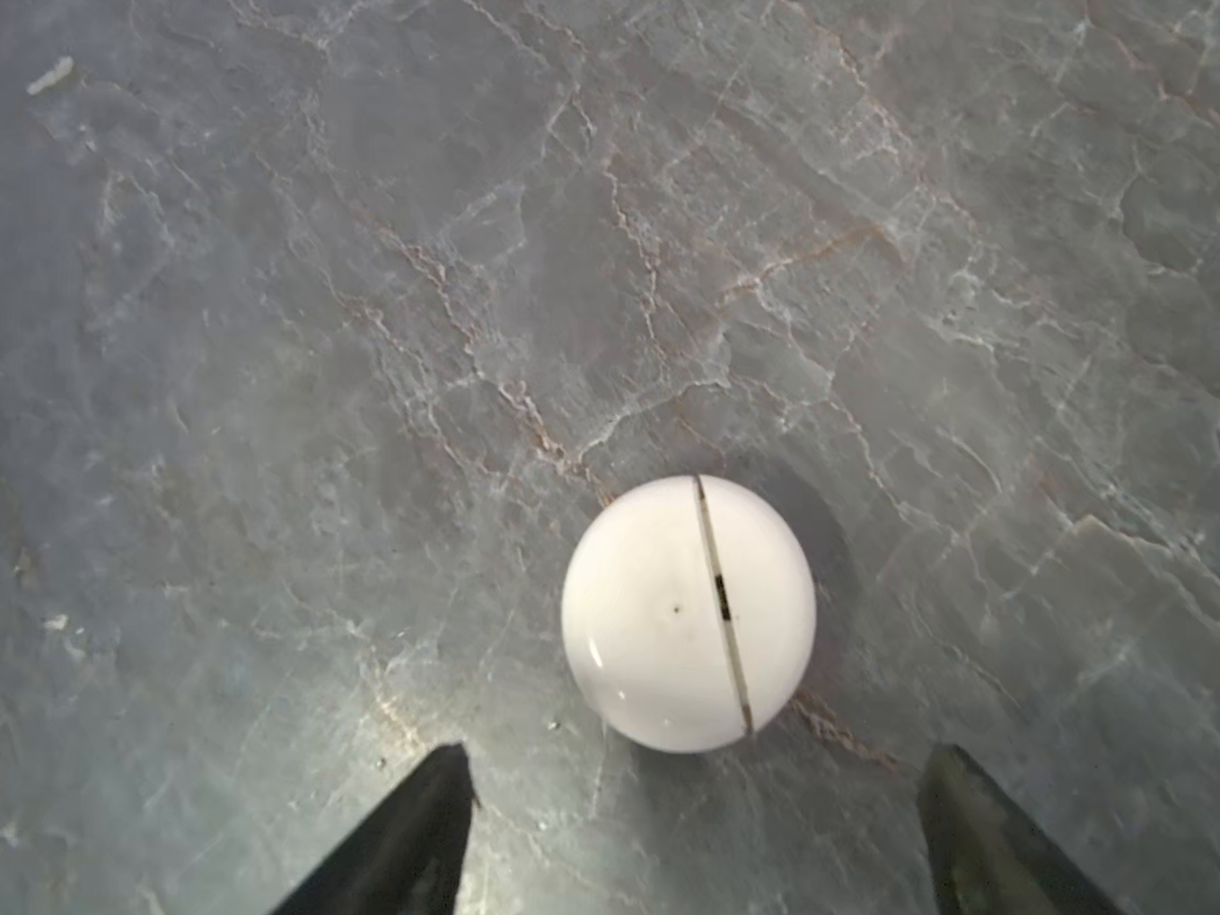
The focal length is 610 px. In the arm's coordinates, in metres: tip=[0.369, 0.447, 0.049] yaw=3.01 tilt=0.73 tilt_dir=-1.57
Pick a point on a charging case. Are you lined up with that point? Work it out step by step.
Charging case: at (688, 611)
Where the gripper would land, going straight down: (697, 753)
Gap right in the image: about -0.001 m
Gap up in the image: about 0.024 m
Image right, in the arm's axes = (cos(yaw), sin(yaw)) = (cos(3.01), sin(3.01)) = (-0.991, 0.131)
Image up, in the arm's axes = (-sin(yaw), cos(yaw)) = (-0.131, -0.991)
Move = gap right * image right + gap up * image up = -0.001 * (-0.991, 0.131) + 0.024 * (-0.131, -0.991) = (-0.002, -0.024) m
New position = tip + move = (0.369, 0.447) + (-0.002, -0.024) = (0.367, 0.423) m
Length of the move = sqrt((-0.002)^2 + (-0.024)^2) = 0.024 m
Lined up (within 0.02 m)? 0.024 >= 0.02, so no
